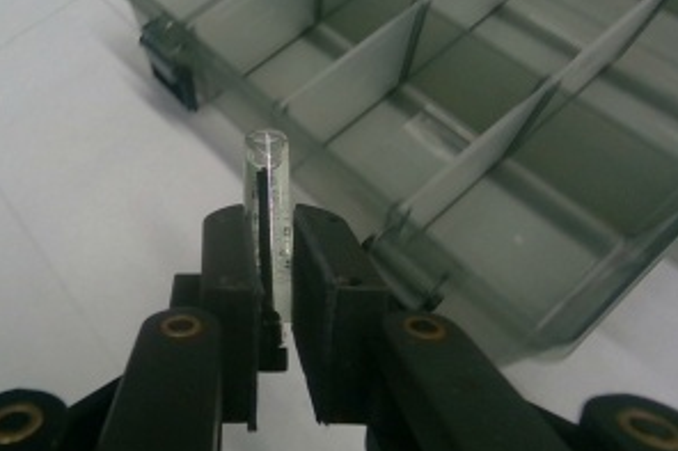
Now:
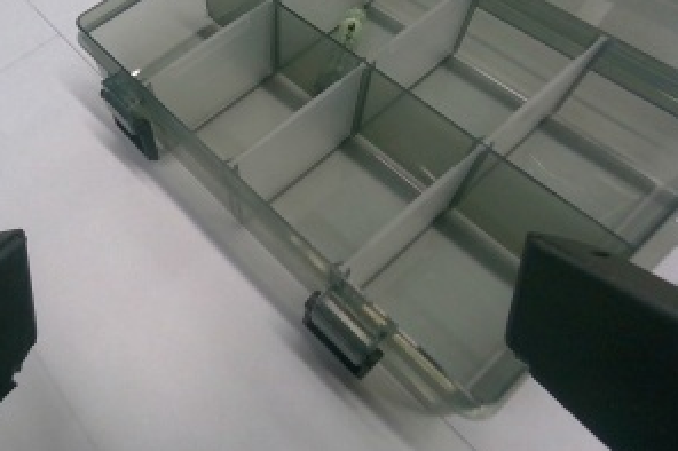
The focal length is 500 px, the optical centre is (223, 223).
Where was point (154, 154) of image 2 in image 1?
[194, 105]
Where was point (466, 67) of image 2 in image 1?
[519, 16]
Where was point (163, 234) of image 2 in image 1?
[204, 186]
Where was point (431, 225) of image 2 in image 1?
[485, 175]
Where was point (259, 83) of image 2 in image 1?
[301, 34]
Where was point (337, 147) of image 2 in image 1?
[384, 97]
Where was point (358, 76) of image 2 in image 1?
[412, 17]
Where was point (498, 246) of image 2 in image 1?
[559, 196]
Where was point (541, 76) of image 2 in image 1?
[602, 23]
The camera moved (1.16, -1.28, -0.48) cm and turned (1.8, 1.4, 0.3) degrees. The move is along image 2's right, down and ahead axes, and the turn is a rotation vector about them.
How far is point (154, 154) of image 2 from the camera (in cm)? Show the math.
Match in image 1: (194, 105)
Lens distortion: small
Without the rotation = (194, 105) rotated by (-1.8, -1.4, -0.3) degrees = (181, 121)
Parallax in y = 121 - 154 = -33 px
Pixels from centre = 121 - 223 = -102 px
Depth = (focal length · move down - pixels from centre · move ahead) / parallax = (500 · (-1.28) - (-102) · (-0.48)) / (-33) = (-640 - 48.96) / (-33) = -688.96 / (-33) = 20.9 cm
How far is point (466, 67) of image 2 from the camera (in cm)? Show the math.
Match in image 1: (519, 16)
Lens distortion: small
Without the rotation = (519, 16) rotated by (-1.8, -1.4, -0.3) degrees = (498, 35)
Parallax in x = 498 - 466 = 32 px
Pixels from centre = 498 - 223 = 275 px
Depth = (focal length · move right - pixels from centre · move ahead) / parallax = (500 · 1.16 - 275 · (-0.48)) / 32 = (580 - (-132)) / 32 = 712 / 32 = 22.2 cm
